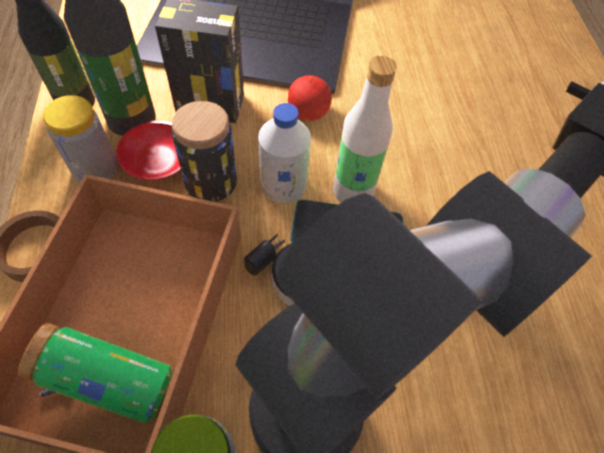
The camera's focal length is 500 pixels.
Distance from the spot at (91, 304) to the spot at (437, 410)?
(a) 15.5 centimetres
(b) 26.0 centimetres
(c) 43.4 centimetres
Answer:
(c)
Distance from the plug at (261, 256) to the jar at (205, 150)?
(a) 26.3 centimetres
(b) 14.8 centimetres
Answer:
(b)
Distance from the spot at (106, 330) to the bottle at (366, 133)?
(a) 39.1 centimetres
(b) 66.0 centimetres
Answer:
(a)
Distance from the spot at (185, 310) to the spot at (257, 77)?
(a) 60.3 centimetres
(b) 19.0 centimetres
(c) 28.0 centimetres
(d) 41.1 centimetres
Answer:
(d)
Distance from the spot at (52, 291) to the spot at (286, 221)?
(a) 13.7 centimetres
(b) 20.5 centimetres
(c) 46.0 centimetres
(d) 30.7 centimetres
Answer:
(d)
